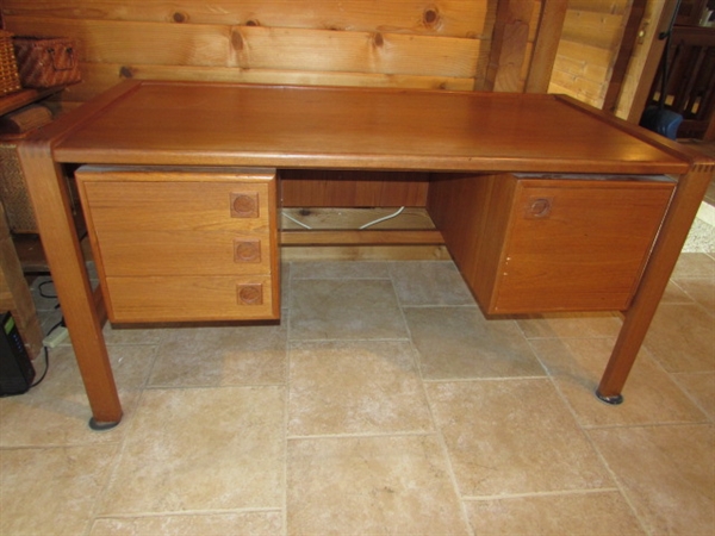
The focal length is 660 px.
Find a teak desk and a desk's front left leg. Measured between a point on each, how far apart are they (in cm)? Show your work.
Teak desk: pixel (257, 134), depth ~ 159.9 cm
Desk's front left leg: pixel (72, 279), depth ~ 158.3 cm
Difference in the image plane ~ 56.7 cm
Depth difference = 159.9 - 158.3 = 1.6 cm
Distance = sqrt(difference in the image plane**2 + depth difference**2) = sqrt(56.7**2 + 1.6**2) = 56.7 cm
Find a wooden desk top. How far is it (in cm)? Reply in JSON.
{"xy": [359, 129], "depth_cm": 168.8}
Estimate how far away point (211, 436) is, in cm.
179.7
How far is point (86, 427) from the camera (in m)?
1.81
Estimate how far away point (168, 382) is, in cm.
197.3
